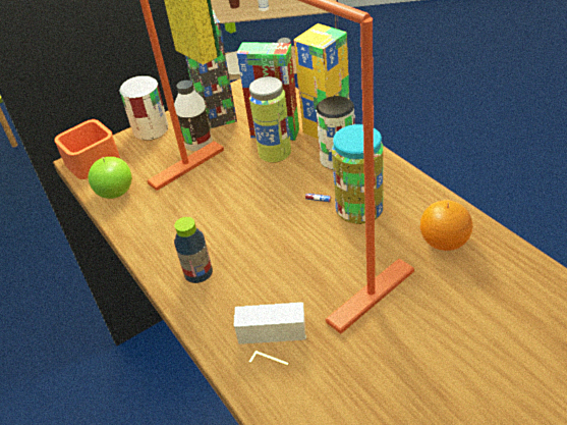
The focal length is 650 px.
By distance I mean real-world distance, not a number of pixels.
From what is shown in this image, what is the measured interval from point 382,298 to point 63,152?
0.672m

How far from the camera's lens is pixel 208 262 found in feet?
3.291

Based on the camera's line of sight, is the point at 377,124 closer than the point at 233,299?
No

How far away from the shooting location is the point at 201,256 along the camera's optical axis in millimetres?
981

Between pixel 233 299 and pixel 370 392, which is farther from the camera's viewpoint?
pixel 233 299

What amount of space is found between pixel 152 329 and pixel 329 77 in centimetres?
129.4

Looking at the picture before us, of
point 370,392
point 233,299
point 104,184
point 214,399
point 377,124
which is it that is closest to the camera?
point 370,392

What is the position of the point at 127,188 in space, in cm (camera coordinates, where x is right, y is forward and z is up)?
(-28.2, 117.1, 4.4)

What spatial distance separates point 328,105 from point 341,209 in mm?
191

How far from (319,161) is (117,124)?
709 millimetres

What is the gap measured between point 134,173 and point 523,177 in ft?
5.821

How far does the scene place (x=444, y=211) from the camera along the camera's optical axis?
0.971 metres

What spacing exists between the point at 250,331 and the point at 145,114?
56.2cm

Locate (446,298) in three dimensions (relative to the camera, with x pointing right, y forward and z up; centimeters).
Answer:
(23.7, 94.2, -12.4)

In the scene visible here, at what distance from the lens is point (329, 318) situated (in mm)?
921

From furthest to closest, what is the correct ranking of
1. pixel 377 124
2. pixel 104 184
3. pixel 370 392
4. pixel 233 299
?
pixel 377 124, pixel 104 184, pixel 233 299, pixel 370 392

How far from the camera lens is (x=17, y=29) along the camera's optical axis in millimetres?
1420

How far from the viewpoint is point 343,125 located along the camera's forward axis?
111.4cm

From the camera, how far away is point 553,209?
7.810 ft

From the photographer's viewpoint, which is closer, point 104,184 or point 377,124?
point 104,184

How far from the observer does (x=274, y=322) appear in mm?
889

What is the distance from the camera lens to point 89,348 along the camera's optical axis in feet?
6.985

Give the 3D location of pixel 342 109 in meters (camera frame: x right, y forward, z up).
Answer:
(0.101, 1.109, 0.176)
